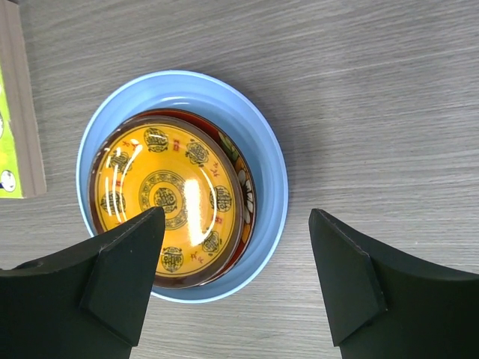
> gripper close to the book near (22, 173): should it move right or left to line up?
Left.
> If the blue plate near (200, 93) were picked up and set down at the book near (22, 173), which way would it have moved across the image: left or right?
Left.
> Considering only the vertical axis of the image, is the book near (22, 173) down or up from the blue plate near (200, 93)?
Down.
